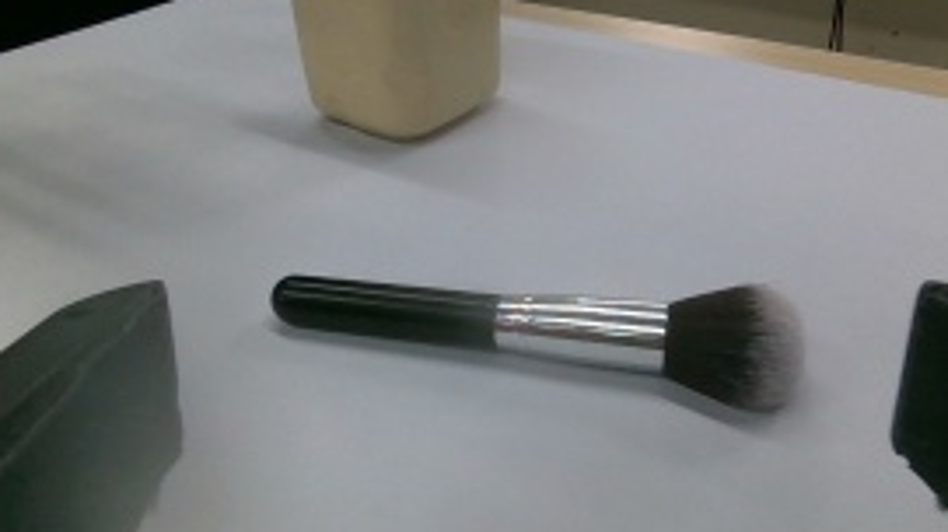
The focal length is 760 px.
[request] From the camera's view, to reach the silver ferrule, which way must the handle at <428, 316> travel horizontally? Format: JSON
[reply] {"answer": "right"}
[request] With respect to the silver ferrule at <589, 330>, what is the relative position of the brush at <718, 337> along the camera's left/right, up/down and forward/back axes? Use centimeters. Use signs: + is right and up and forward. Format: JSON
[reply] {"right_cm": 3.3, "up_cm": 0.0, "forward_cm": -1.6}
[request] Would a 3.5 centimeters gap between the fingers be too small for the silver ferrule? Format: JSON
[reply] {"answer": false}
